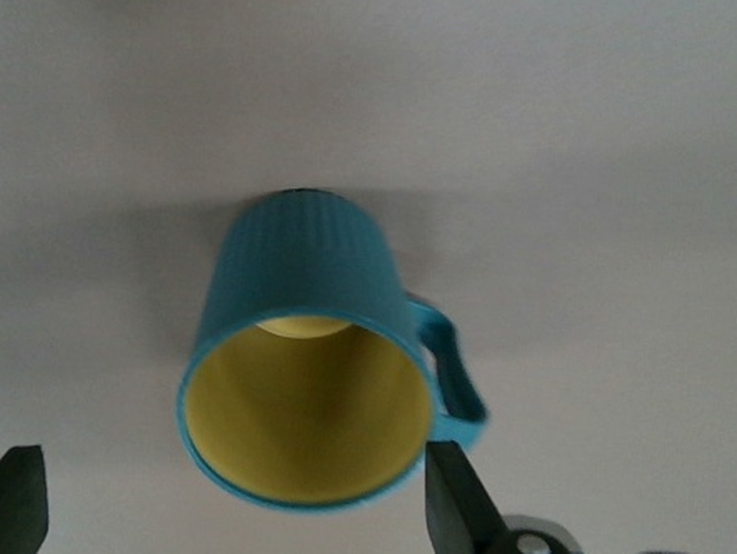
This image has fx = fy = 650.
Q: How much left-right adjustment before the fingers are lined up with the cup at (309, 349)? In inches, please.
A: 1.0 inches right
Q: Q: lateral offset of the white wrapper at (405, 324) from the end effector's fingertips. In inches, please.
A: not visible
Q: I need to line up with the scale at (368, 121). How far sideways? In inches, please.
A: no scale in view
